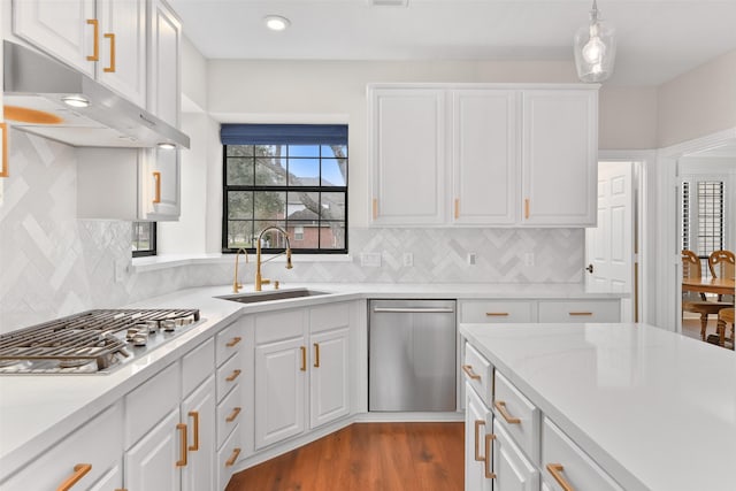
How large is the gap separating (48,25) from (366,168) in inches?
96.3

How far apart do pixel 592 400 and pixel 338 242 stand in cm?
297

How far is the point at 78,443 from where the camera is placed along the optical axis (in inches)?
40.5

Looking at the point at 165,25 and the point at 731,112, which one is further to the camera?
the point at 731,112

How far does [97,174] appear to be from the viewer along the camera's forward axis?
207 centimetres

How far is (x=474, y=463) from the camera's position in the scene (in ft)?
5.60

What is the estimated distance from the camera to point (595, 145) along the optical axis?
331 cm

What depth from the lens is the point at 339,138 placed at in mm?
3787

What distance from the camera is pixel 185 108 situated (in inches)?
135

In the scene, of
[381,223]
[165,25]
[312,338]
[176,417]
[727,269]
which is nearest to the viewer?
[176,417]

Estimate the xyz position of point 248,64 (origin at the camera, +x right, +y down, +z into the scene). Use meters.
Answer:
(-0.95, -1.44, 3.57)

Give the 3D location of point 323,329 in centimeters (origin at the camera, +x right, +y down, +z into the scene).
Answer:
(-28, 53, 283)

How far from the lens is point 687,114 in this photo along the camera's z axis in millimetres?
3672

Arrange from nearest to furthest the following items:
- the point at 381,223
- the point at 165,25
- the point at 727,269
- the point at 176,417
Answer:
the point at 176,417
the point at 165,25
the point at 381,223
the point at 727,269

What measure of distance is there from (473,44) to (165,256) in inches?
108

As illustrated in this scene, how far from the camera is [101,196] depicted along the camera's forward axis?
2.07 meters

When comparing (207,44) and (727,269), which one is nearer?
(207,44)

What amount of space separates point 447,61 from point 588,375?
120 inches

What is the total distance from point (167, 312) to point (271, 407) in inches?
33.8

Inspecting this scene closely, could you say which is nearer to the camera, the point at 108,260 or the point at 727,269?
the point at 108,260

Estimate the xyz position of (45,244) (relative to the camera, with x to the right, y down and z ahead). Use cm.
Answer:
(-134, 0, 186)

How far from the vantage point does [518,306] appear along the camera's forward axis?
3.07 m

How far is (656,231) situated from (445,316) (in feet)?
7.58
